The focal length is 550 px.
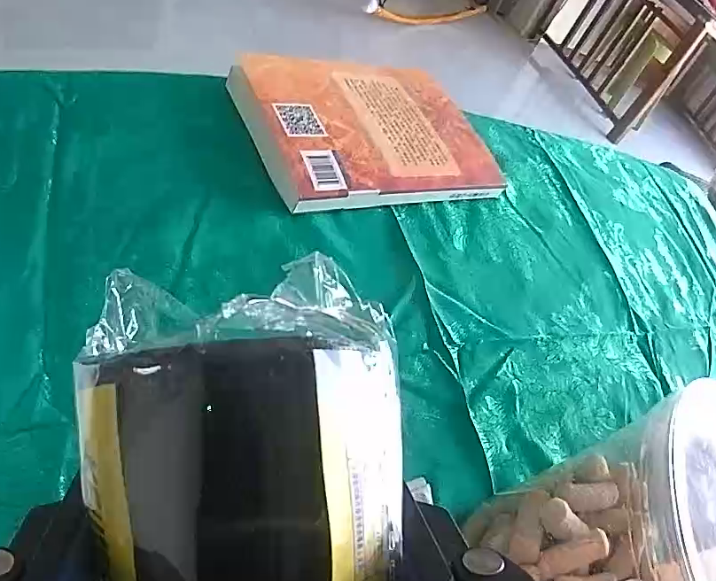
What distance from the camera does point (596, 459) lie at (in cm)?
22.3

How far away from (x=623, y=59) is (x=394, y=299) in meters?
2.540

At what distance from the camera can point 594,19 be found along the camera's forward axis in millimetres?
2313

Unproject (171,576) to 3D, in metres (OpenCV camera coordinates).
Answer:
(-0.028, 0.045, 0.075)

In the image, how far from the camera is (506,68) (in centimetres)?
232.3

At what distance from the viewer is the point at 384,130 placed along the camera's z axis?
457 mm

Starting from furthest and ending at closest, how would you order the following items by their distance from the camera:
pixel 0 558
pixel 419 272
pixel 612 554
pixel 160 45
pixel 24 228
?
pixel 160 45 → pixel 419 272 → pixel 24 228 → pixel 612 554 → pixel 0 558

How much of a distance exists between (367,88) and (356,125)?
65mm

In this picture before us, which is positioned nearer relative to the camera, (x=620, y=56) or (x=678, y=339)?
(x=678, y=339)

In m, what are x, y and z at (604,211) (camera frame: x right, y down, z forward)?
(0.297, -0.094, 0.606)

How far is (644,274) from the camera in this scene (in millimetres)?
570

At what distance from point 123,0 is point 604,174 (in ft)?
5.412

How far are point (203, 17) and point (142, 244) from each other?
165.6 cm

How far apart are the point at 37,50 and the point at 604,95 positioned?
2.472 m

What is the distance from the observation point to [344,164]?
0.411 m

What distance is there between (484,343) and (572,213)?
25.2 cm

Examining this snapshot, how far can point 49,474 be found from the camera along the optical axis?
0.227 m

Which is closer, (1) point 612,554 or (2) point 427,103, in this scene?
(1) point 612,554

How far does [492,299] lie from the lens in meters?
0.426

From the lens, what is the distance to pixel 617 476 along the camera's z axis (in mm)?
206

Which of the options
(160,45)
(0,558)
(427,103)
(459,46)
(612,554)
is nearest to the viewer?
(0,558)

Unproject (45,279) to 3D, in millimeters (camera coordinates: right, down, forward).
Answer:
(-180, -8, 284)

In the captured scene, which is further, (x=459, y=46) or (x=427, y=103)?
(x=459, y=46)
